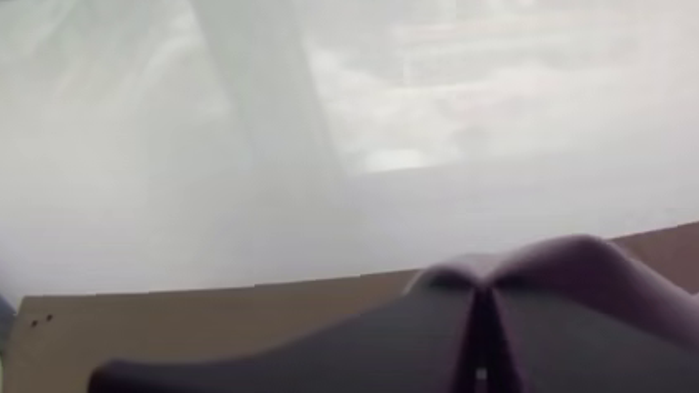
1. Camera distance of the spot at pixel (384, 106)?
0.552 m.
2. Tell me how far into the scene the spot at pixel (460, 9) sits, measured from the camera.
0.467 m.
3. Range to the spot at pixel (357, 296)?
0.364 m.
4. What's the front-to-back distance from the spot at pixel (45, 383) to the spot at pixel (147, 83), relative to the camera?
0.169 m.
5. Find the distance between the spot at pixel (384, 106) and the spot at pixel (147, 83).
0.238 m.
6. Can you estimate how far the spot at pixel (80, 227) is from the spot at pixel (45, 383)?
0.363 m.
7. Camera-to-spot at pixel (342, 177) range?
0.627 m.
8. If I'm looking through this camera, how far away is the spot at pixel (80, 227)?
0.693 m.
